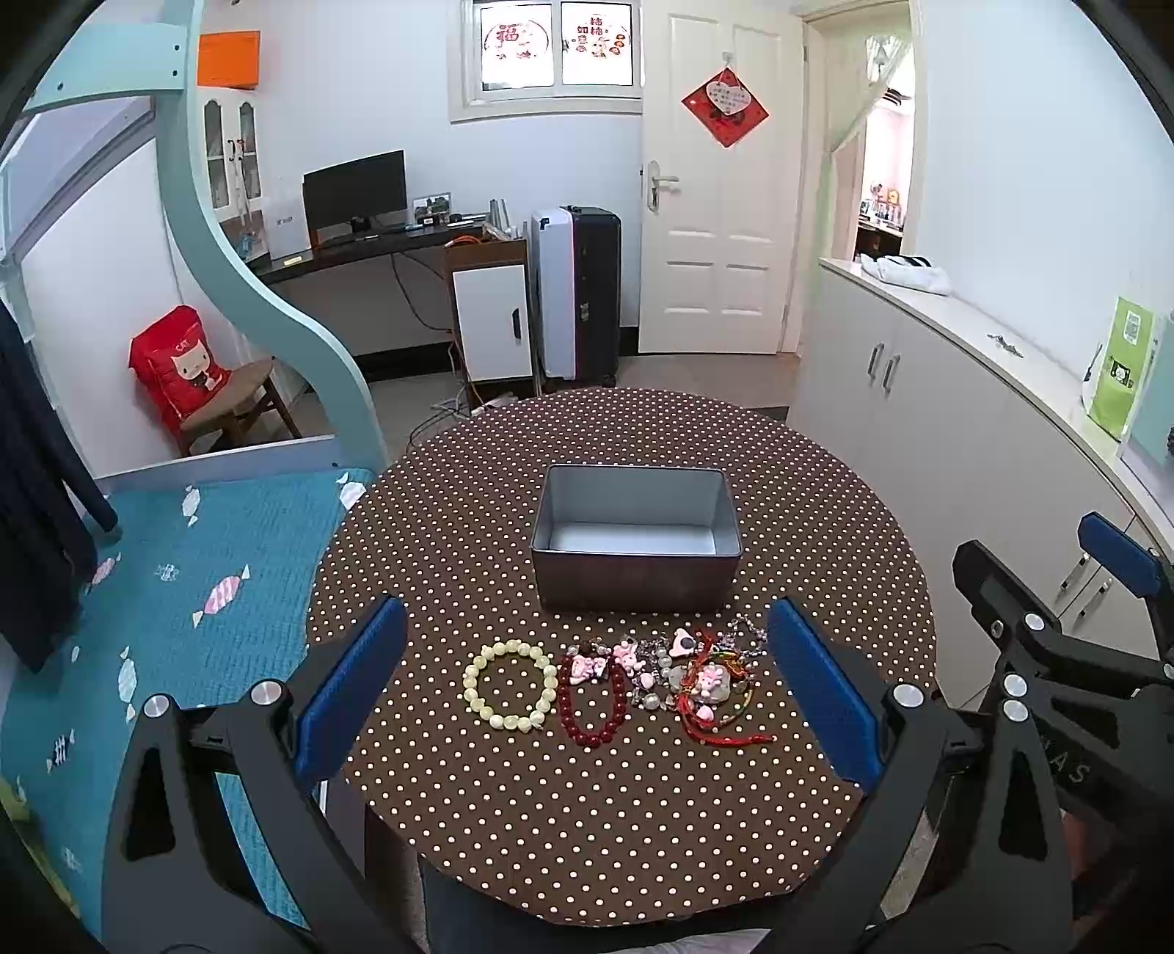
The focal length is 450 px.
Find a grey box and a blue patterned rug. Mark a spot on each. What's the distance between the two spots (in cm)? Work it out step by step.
Grey box: at (621, 538), depth ~ 39.4 cm
Blue patterned rug: at (234, 617), depth ~ 59.8 cm
Offset across the image ~ 69.7 cm
Depth offset = 59.8 - 39.4 = 20.4 cm
Straight-line distance = sqrt(offset across the image**2 + depth offset**2) = sqrt(69.7**2 + 20.4**2) = 72.6 cm
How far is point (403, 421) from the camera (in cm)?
190.4
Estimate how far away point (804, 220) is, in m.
1.90
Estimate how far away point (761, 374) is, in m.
2.21
